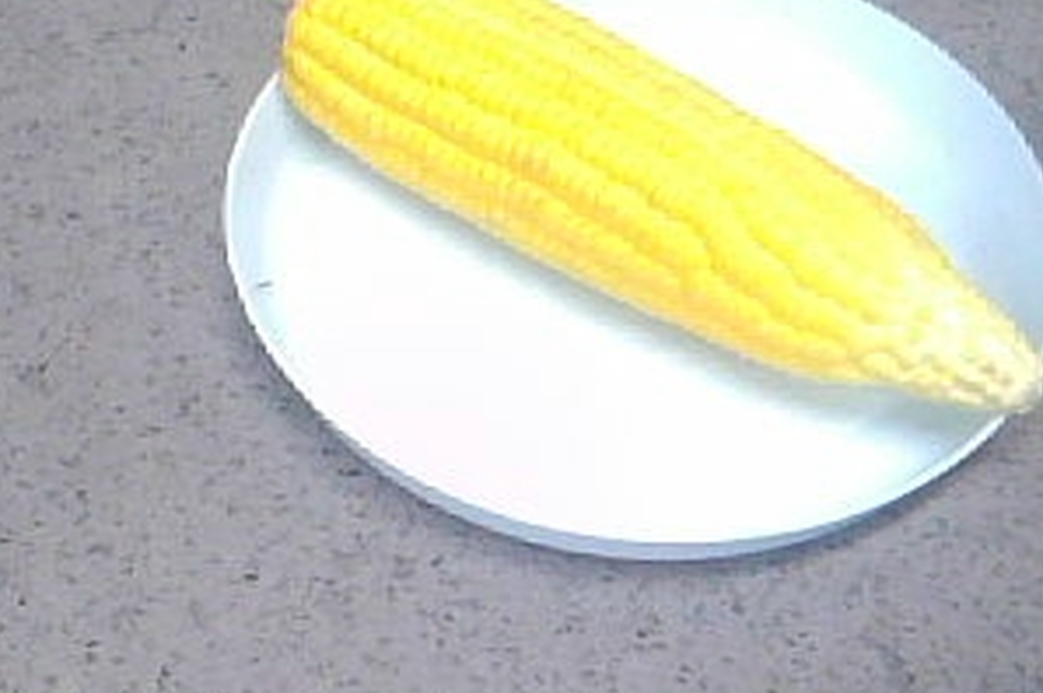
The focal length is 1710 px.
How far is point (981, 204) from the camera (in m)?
0.392
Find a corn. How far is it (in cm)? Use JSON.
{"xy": [484, 96], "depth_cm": 36.4}
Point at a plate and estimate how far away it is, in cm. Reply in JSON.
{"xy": [547, 411], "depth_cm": 36.5}
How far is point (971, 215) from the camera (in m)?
0.393
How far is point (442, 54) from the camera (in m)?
0.369
